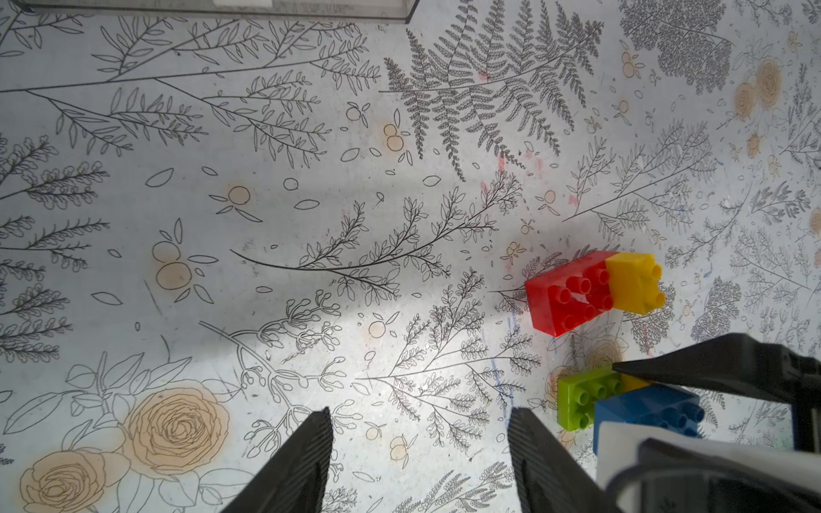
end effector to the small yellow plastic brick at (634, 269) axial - 84 mm
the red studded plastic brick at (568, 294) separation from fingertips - 119 mm
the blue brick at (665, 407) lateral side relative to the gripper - Right
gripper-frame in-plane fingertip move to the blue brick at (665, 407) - Right by 144 mm, then down by 59 mm
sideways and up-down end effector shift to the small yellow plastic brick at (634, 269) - Right by 126 mm, then up by 7 mm
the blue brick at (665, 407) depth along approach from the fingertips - 50 mm
